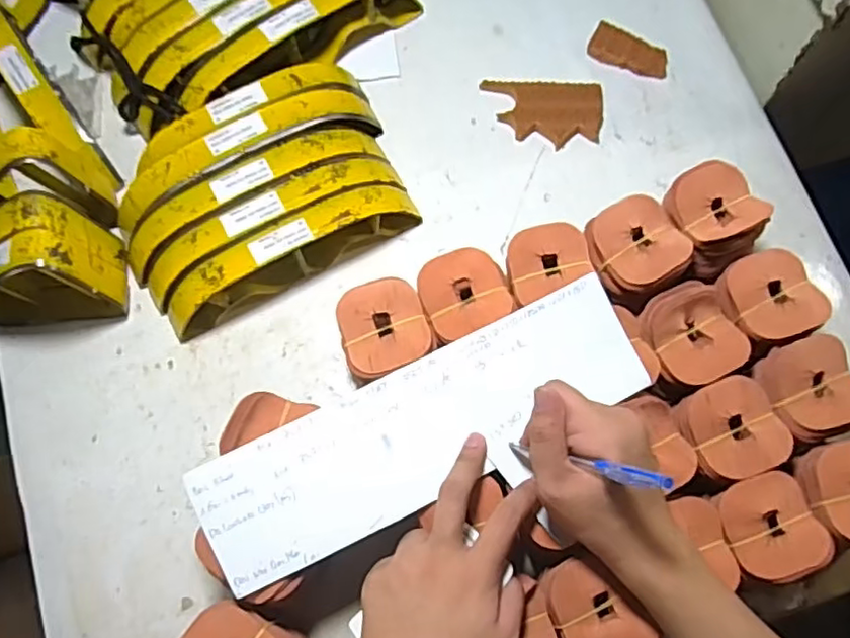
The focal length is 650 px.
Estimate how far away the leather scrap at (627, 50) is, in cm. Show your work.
Edge pixels: (589, 38), (667, 74)
Physical span: about 8.2 cm
Span in pixels = sqrt((667 - 589)^2 + (74 - 38)^2) = 86 px
Distance = focal length * physical span / span in pixels = 650 * 8.2 / 86 = 62.0 cm
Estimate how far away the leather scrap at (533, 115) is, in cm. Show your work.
Edge pixels: (479, 89), (603, 92)
Physical span: about 11.5 cm
Span in pixels = sqrt((603 - 479)^2 + (92 - 89)^2) = 124 px
Distance = focal length * physical span / span in pixels = 650 * 11.5 / 124 = 60.3 cm
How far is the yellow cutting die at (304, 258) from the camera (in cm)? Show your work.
Edge pixels: (166, 315), (407, 194)
Physical span: about 22.7 cm
Span in pixels = sqrt((407 - 166)^2 + (315 - 194)^2) = 270 px
Distance = focal length * physical span / span in pixels = 650 * 22.7 / 270 = 54.6 cm
